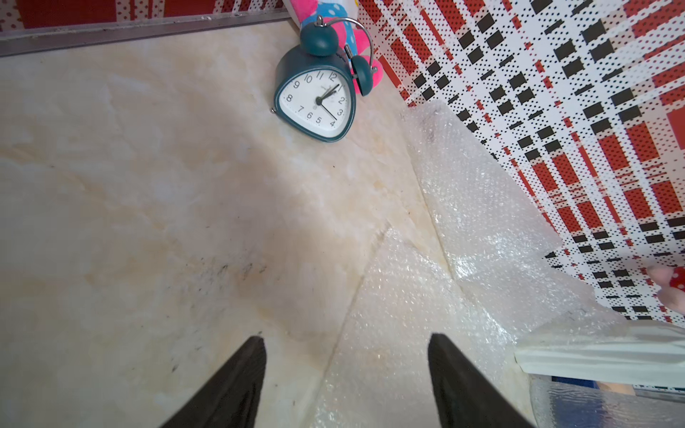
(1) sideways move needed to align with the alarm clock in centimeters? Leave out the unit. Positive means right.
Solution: -2.3
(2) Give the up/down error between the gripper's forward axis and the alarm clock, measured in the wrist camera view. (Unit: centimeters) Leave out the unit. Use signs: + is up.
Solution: 9.7
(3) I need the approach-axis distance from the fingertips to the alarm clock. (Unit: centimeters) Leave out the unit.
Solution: 19.0
